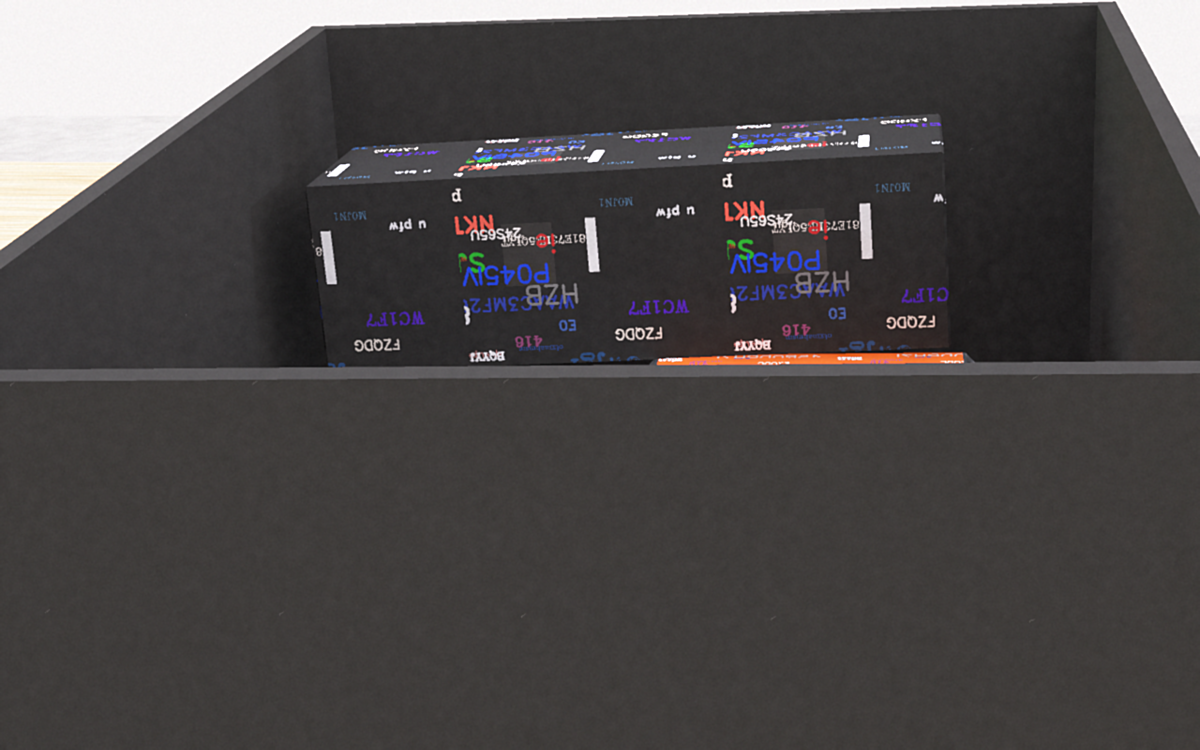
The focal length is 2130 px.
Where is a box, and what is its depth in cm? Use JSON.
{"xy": [635, 245], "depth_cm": 70.1}
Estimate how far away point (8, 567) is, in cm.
45.2
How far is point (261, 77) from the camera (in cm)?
72.7
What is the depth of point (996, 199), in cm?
79.6
